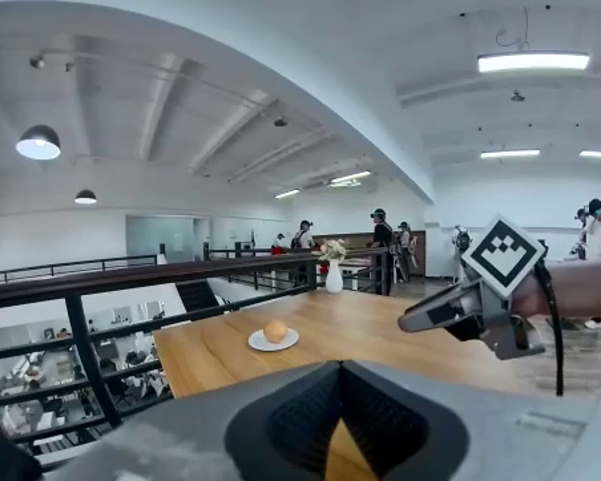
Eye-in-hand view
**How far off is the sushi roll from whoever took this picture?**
I can't spot any sushi roll.

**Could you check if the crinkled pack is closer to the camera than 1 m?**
There isn't a crinkled pack in this view.

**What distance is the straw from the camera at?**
I don't see any straw in this image.

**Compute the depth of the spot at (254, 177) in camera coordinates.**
~6.23 m

